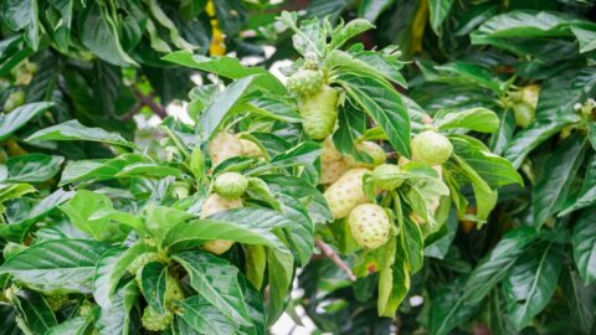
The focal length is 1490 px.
the pale yellow noni fruit @ column 211, row 210 grasp width: 0.05 m
